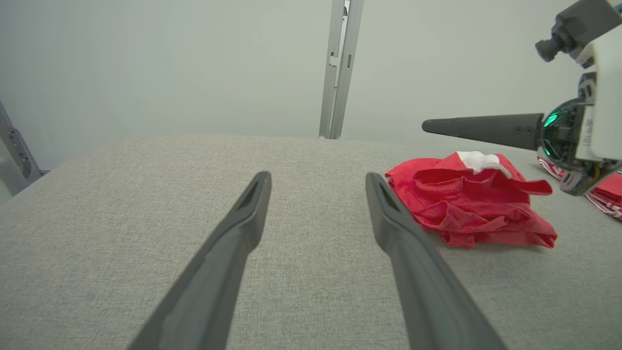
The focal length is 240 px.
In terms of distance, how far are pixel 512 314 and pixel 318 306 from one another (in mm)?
176

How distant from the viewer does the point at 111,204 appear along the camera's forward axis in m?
0.275

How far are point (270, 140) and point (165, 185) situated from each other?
0.206m

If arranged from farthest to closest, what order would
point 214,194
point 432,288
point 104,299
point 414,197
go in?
point 214,194, point 414,197, point 104,299, point 432,288

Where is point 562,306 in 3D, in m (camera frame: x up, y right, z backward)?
(-0.135, 0.244, -0.211)

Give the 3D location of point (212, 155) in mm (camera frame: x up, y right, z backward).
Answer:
(19, -160, -383)

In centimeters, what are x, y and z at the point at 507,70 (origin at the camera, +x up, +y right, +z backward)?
(30.8, 62.9, -73.1)

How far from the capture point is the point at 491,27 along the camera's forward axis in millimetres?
664

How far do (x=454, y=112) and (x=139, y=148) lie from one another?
0.888m

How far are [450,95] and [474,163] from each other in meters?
0.618

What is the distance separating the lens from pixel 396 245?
3.16 inches

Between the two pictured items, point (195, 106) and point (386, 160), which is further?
point (195, 106)

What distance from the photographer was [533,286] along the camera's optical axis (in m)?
0.226

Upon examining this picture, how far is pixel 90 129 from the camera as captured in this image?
0.742 meters

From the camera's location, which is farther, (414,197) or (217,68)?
(217,68)

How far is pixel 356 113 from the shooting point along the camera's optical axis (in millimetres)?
779

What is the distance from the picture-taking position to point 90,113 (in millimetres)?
716

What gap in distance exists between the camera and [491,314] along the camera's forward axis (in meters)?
0.202

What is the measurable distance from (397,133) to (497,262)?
24.88 inches

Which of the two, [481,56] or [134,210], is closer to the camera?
[134,210]

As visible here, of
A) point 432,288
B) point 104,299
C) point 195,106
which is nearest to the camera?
point 432,288

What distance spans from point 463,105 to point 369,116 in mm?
323

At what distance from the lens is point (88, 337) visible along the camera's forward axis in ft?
0.534
